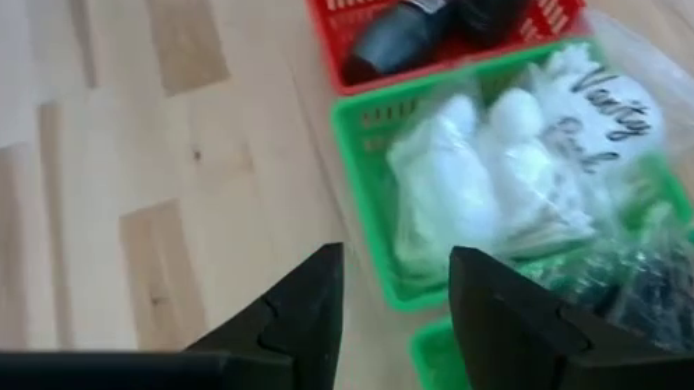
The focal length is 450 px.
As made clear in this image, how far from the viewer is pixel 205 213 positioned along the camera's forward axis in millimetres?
282

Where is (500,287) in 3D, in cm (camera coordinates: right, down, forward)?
(2.7, 1.6, 8.1)

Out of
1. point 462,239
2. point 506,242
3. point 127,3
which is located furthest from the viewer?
point 127,3

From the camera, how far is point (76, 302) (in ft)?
0.879

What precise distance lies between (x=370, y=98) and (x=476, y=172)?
0.232ft

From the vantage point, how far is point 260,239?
0.275 meters

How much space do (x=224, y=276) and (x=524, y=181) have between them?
0.574 ft

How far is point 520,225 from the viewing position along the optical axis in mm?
219

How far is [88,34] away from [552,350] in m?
0.376

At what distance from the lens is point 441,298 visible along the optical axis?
0.204 meters

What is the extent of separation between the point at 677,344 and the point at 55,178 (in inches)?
13.40

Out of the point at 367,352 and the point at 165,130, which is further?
the point at 165,130

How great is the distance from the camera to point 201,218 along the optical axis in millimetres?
282

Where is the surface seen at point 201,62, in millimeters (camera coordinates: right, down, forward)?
(-103, -94, 320)

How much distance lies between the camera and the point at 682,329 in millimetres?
157

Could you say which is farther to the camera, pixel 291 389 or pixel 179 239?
pixel 179 239

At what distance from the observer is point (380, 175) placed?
282mm

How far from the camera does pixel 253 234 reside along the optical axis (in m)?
0.277

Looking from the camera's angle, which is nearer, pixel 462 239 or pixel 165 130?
pixel 462 239

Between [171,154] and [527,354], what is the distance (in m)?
0.274

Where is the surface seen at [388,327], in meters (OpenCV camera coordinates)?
(0.023, 0.074, 0.255)

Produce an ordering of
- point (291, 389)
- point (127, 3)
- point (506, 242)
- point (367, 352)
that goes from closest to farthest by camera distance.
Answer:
1. point (291, 389)
2. point (506, 242)
3. point (367, 352)
4. point (127, 3)

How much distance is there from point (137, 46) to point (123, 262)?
0.158 m
